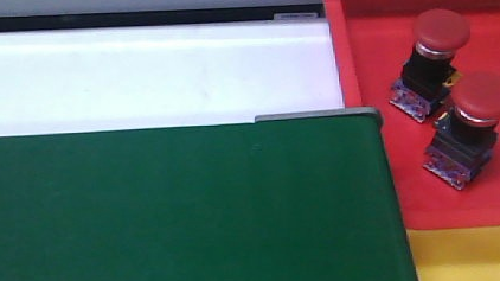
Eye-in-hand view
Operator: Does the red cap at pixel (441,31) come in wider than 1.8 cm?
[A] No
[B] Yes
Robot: [B]
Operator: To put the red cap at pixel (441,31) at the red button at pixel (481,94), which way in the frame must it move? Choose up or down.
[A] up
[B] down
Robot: [B]
